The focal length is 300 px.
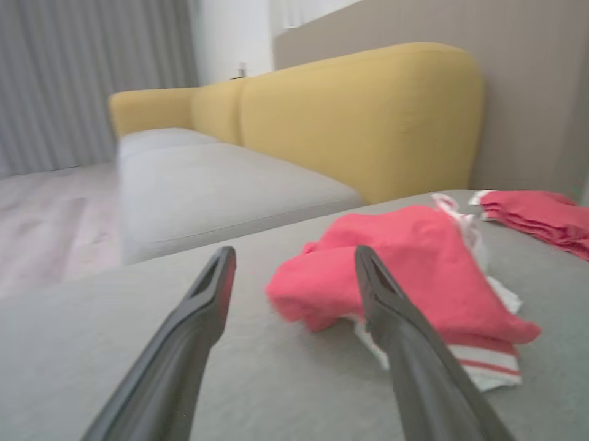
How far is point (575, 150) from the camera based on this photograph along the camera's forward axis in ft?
2.21

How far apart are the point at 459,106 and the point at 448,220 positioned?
0.63m

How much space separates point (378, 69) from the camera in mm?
729

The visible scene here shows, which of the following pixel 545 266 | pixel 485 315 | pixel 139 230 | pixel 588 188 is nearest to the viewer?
pixel 485 315

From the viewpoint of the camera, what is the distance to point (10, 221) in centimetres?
166.2

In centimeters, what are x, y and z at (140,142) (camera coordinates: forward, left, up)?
(175.9, 90.3, 45.9)

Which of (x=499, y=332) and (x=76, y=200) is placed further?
(x=76, y=200)

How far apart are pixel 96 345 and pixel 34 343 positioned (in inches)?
2.39

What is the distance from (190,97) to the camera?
2.62m

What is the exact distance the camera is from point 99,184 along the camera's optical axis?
2375 mm

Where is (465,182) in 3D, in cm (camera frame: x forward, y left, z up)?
(85.1, -48.9, 11.0)

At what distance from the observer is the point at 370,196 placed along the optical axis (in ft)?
2.64

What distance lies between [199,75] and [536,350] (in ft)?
12.77

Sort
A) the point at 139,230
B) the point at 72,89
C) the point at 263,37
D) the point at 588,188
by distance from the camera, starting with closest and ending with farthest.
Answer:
the point at 139,230 → the point at 588,188 → the point at 263,37 → the point at 72,89

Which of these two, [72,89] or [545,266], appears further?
[72,89]

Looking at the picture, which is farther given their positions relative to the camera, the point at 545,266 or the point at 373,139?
the point at 373,139

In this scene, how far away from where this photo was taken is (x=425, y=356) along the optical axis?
0.203ft

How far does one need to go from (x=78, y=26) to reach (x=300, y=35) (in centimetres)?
263.7

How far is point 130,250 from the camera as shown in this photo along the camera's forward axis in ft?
1.86

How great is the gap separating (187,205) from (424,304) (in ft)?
1.84

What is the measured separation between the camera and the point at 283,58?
1.71 meters

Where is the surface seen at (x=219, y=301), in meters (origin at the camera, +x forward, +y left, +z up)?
(0.082, 0.021, -0.023)

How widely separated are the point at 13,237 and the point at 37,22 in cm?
243.9
